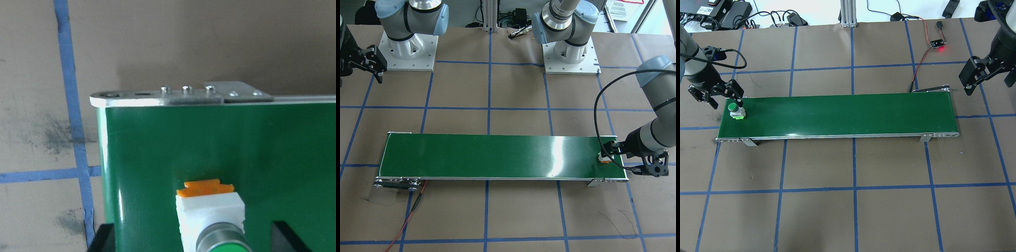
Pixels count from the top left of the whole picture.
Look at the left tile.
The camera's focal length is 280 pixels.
Out of the button at (216, 232) and the spot at (1, 150), the one further from the camera is the spot at (1, 150).
The estimated depth of the spot at (3, 86) from the camera is 228 mm.
The distance from the camera to the spot at (126, 138) is 175 mm.
Out of the spot at (149, 162) and the spot at (23, 108), closest to the camera is the spot at (149, 162).
The spot at (152, 194) is at a depth of 188 mm.
Relative to the camera, the spot at (69, 83) sits at a depth of 230 mm.
